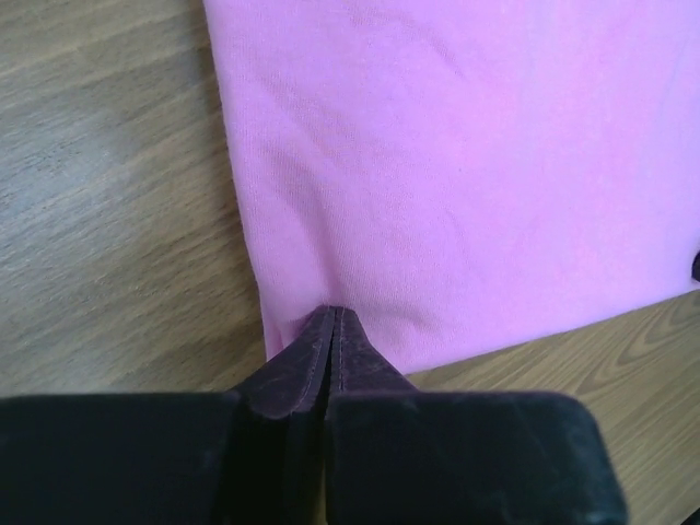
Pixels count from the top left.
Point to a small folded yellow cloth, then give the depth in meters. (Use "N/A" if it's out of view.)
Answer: N/A
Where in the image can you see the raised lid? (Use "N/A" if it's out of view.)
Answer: N/A
